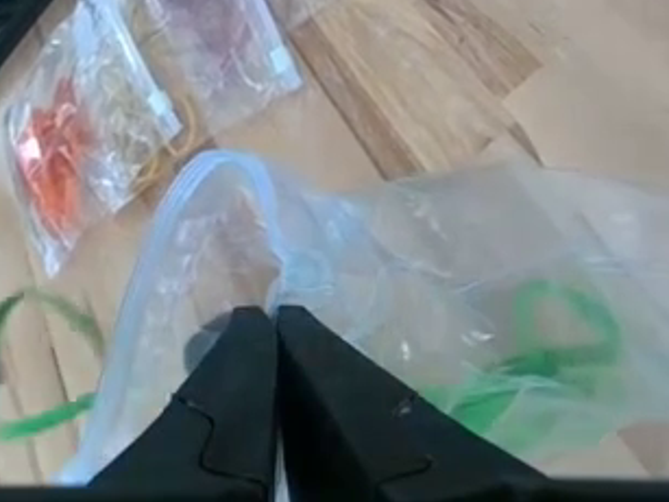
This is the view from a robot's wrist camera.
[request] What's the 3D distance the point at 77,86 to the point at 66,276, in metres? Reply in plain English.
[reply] The actual distance between the point at 77,86 and the point at 66,276 is close to 0.133 m.
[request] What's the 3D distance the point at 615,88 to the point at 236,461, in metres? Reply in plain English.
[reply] The actual distance between the point at 615,88 and the point at 236,461 is close to 0.281 m.
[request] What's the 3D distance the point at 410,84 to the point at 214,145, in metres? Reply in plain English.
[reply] The actual distance between the point at 410,84 and the point at 214,145 is close to 0.122 m.
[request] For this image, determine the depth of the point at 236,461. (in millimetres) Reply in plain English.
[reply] Measured from the camera, the point at 236,461 is 62 mm away.
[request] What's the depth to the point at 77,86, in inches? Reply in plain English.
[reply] Measured from the camera, the point at 77,86 is 18.5 in away.
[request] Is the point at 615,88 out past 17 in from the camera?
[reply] no
